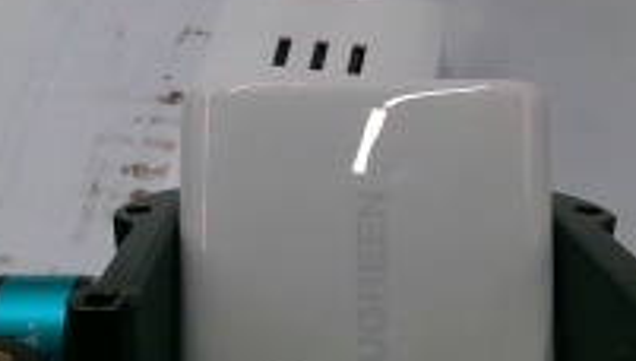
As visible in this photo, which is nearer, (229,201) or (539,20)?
(229,201)

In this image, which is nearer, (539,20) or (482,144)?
(482,144)

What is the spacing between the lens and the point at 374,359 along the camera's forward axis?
82 mm

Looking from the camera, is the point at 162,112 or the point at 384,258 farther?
the point at 162,112

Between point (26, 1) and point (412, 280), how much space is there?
30.1 cm

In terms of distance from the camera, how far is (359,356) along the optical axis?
0.083 metres

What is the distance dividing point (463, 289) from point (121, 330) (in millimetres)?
39

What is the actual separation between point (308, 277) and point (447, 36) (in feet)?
0.730

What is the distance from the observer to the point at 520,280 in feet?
0.266

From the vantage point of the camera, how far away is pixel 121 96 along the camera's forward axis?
0.294m

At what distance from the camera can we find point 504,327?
0.081m

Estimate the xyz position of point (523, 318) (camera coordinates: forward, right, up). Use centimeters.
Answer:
(8.1, 2.4, -1.6)

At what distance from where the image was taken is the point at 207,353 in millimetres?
86

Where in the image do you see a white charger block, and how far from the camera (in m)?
(362, 283), 0.082 m

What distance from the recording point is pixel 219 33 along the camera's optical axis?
10.46 inches

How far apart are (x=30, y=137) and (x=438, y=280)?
9.93 inches

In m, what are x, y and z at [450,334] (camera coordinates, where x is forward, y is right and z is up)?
(0.081, 0.016, -0.018)

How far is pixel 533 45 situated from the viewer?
280 millimetres
